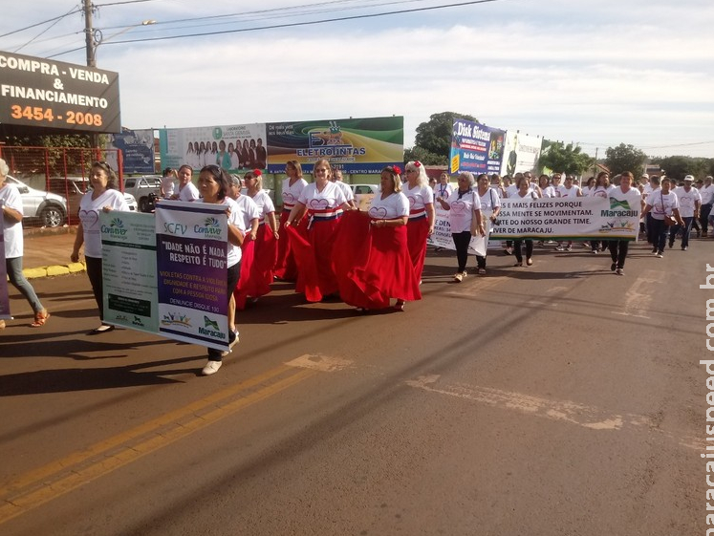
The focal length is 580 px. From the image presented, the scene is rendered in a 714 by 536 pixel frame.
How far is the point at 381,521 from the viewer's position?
301cm

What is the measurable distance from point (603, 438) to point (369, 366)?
6.94ft

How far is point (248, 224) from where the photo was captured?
697 centimetres

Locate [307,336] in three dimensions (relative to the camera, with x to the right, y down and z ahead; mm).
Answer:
(-549, 759, 6381)

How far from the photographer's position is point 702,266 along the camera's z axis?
39.4ft

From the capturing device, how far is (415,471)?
3508mm

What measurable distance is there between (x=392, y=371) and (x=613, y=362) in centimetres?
215

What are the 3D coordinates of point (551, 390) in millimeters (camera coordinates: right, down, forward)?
(1610, 1016, 4826)

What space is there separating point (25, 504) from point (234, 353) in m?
2.71

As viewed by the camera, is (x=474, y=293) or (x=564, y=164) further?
(x=564, y=164)

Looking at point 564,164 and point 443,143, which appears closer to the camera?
point 564,164

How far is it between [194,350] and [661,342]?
4.91 metres

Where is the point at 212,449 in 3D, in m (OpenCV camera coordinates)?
(-0.94, 1.19, 3.77)

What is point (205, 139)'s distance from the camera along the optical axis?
39054 millimetres

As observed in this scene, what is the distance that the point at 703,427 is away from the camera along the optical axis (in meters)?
4.19

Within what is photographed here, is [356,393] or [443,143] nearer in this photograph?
[356,393]

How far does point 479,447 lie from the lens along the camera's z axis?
12.5 feet

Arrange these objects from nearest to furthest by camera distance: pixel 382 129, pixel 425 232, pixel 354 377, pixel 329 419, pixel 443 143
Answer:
pixel 329 419 < pixel 354 377 < pixel 425 232 < pixel 382 129 < pixel 443 143

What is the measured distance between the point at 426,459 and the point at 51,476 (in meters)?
2.28

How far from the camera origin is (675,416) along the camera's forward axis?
436cm

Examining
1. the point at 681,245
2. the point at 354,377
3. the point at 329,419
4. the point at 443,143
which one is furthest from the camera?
the point at 443,143

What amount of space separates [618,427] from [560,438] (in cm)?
51

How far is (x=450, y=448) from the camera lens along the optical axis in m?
3.80
